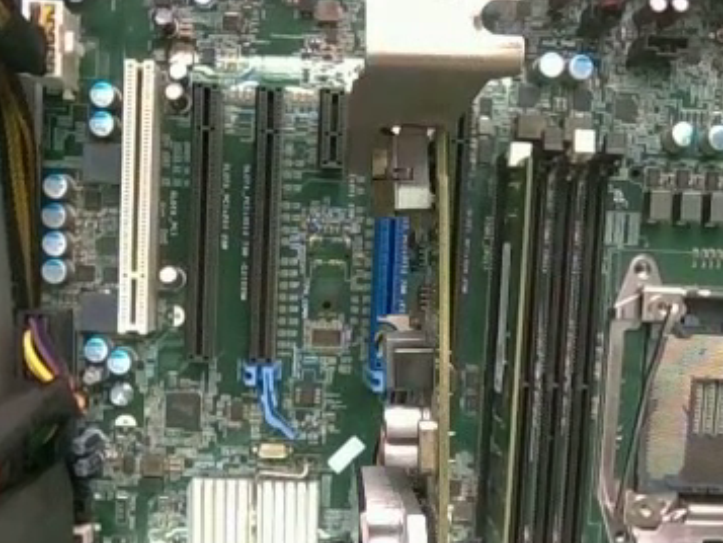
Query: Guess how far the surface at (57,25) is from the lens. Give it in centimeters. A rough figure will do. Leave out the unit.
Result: 24
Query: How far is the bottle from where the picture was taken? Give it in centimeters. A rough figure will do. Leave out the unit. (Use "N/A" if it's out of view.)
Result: N/A
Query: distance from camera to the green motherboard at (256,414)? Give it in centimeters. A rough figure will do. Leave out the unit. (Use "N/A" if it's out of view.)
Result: 27
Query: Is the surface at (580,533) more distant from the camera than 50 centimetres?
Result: no
